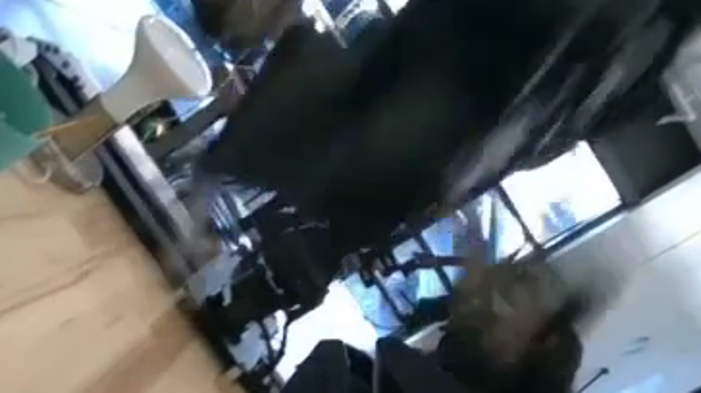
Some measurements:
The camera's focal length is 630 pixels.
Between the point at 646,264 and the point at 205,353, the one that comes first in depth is the point at 205,353.
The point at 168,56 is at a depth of 579 mm.
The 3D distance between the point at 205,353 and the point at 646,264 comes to 4476 mm.
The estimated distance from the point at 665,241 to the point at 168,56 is 4628 mm.
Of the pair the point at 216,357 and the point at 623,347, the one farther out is the point at 623,347.
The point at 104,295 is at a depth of 549 mm.
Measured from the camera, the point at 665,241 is 4530 mm away.
